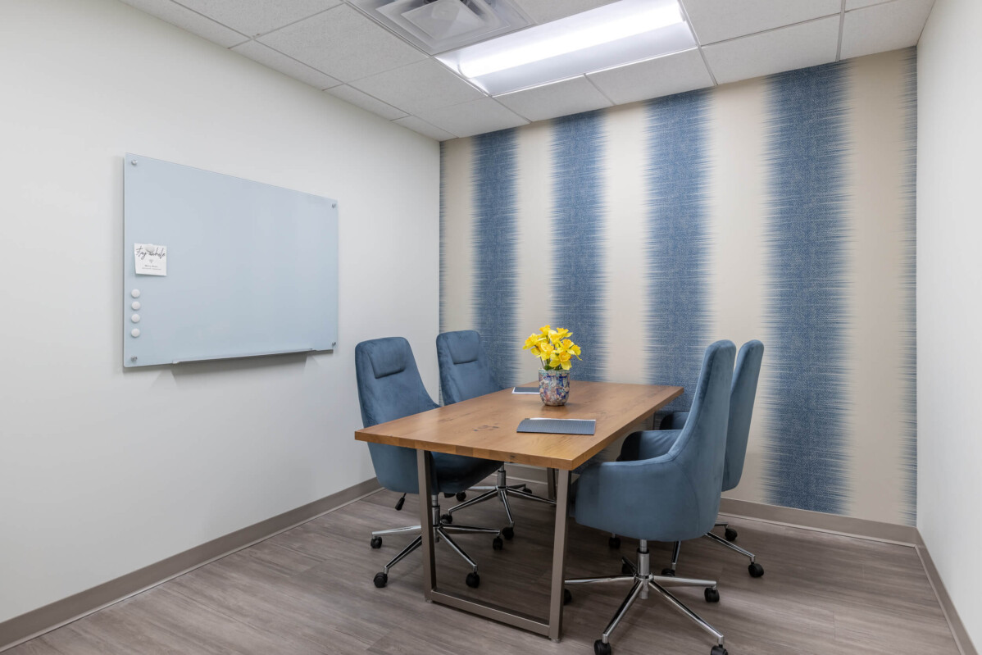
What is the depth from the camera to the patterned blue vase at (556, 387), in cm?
286.1
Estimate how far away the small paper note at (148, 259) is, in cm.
252.7
